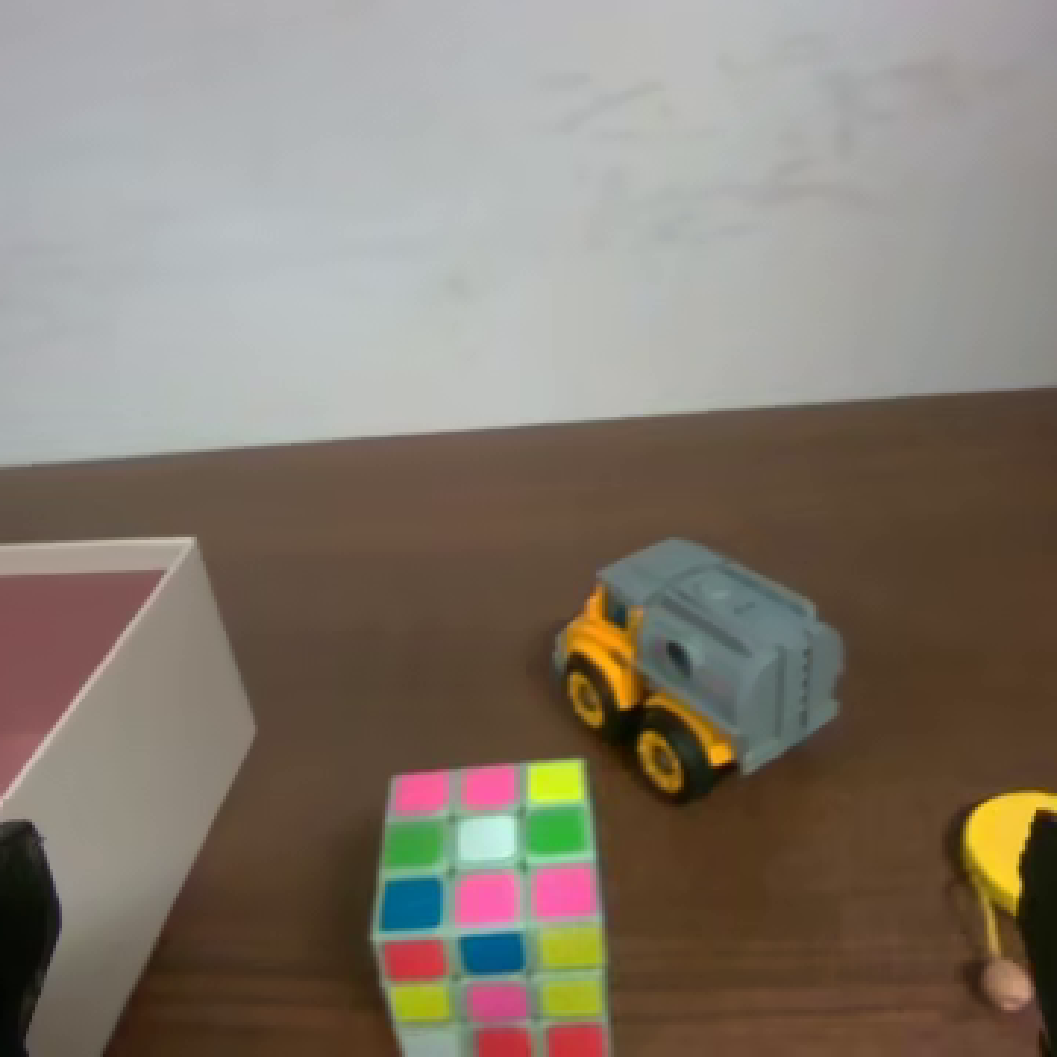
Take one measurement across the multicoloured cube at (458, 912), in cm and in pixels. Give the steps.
Real size ~ 5.5 cm
Edge pixels: (373, 916), (599, 907)
Size in the image = sqrt((599 - 373)**2 + (916 - 907)**2) = 226 px
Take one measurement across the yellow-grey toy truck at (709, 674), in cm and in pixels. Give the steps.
Real size ~ 8.6 cm
Edge pixels: (599, 572), (789, 747)
Size in the image = sqrt((789 - 599)**2 + (747 - 572)**2) = 258 px
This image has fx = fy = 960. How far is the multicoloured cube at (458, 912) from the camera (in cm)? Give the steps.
Depth = focal length * real size / size in the image = 960 * 5.5 / 226 = 23.4 cm
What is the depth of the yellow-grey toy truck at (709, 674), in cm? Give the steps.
Depth = focal length * real size / size in the image = 960 * 8.6 / 258 = 32.0 cm
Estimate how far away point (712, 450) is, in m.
0.568
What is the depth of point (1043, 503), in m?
0.478
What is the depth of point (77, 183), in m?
0.574
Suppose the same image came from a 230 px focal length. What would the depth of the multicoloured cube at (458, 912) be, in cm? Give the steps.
Depth = focal length * real size / size in the image = 230 * 5.5 / 226 = 5.6 cm
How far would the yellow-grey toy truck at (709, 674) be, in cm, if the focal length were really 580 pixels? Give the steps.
Depth = focal length * real size / size in the image = 580 * 8.6 / 258 = 19.3 cm
